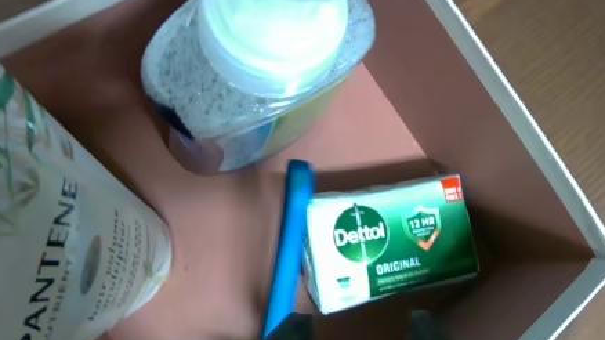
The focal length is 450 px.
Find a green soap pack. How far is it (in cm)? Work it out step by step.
Pixel: (390, 243)
Edges: (305, 257), (469, 223)
Size in the image = sqrt((469 - 305)^2 + (257 - 223)^2) = 167 px
Physical size ≈ 8.7 cm
Distance from the camera = focal length * physical size / size in the image = 450 * 8.7 / 167 = 23.4 cm
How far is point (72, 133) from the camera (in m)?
0.21
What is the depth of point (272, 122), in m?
0.15
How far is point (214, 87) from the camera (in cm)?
13.4
